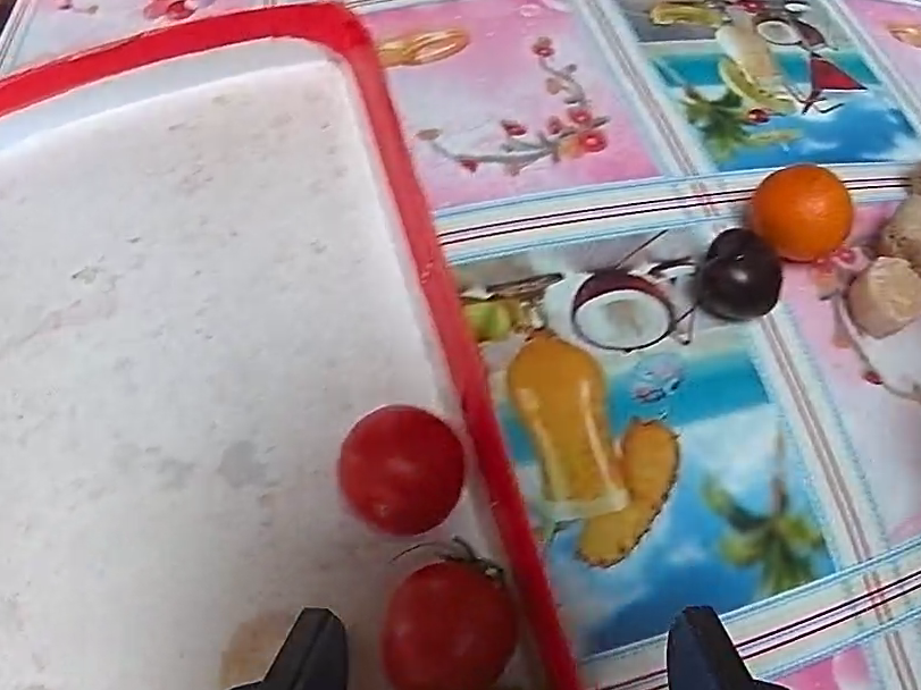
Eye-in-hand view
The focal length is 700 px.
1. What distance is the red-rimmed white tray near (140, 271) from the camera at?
approximately 20.2 centimetres
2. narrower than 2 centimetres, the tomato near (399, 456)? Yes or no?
no
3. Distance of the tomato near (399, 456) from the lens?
approximately 16.3 centimetres
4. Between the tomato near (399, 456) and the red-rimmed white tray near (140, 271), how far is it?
approximately 11.7 centimetres
